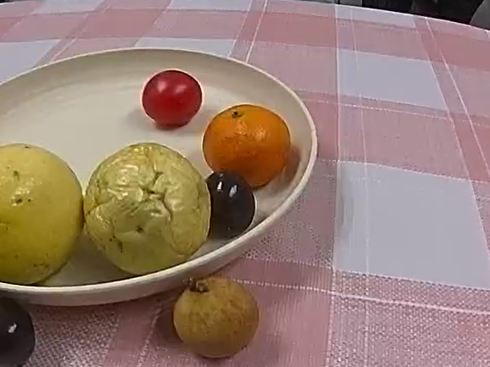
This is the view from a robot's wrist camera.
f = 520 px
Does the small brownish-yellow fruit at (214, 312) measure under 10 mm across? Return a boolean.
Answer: false
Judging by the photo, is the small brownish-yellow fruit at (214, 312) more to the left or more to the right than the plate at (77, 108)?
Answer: right
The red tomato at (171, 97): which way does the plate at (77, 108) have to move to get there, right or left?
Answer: right
